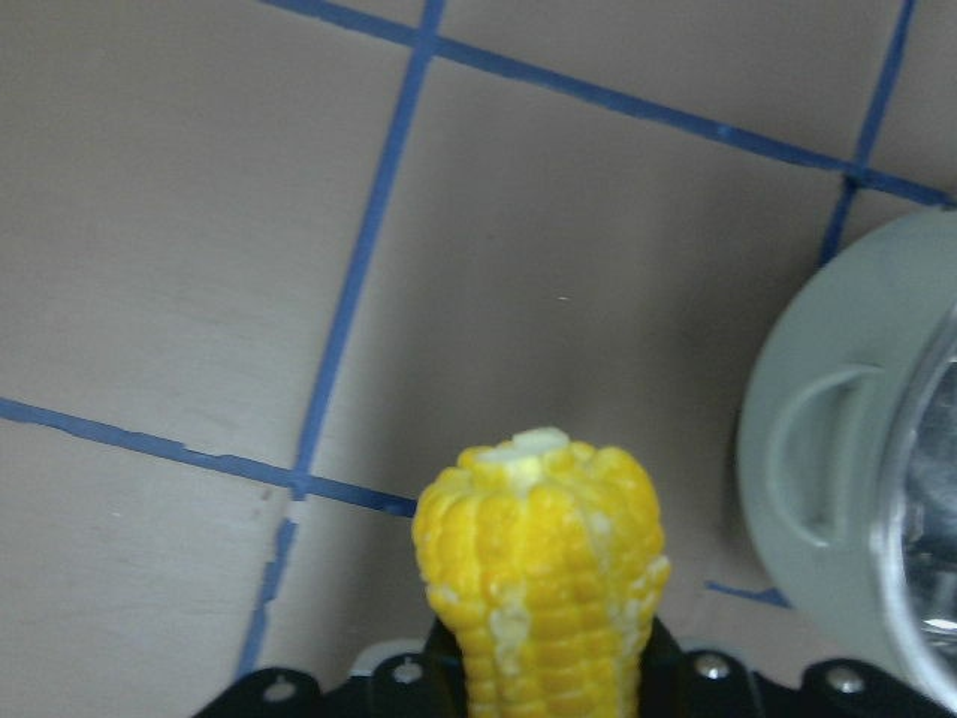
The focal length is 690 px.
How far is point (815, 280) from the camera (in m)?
0.36
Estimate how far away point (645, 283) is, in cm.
37.7
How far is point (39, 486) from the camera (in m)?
0.36
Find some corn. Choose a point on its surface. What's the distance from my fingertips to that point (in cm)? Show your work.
Where the fingertips would meet: at (536, 610), depth ≈ 16.0 cm
Corn: at (540, 539), depth ≈ 11.3 cm
Ahead = object depth - fingertip depth = 11.3 - 16.0 = -4.7 cm
Right of the fingertips ≈ -0.3 cm
Down from the fingertips ≈ -2.8 cm
Straight-line distance = √(ahead² + right² + down²) = √((-4.7)² + (-0.3)² + (-2.8)²) = 5.5 cm
